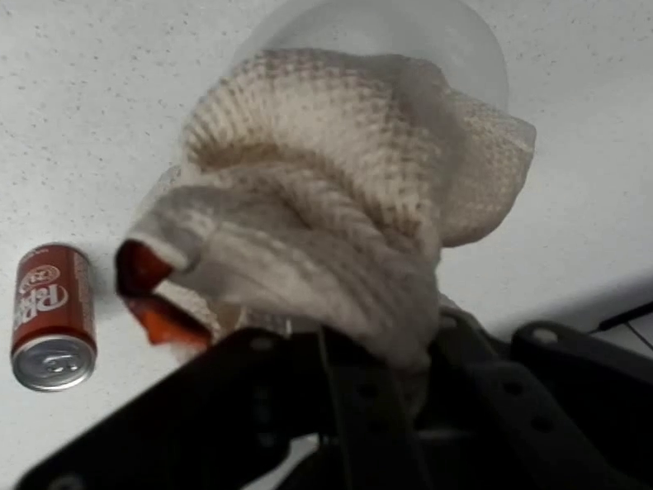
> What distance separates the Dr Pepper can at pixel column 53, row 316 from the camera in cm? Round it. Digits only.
38
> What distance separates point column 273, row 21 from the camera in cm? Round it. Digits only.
40
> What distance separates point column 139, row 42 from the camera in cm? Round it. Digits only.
38
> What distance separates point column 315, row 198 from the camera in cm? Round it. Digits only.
14
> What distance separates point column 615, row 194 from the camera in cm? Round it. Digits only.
63
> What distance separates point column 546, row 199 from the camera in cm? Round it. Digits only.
60
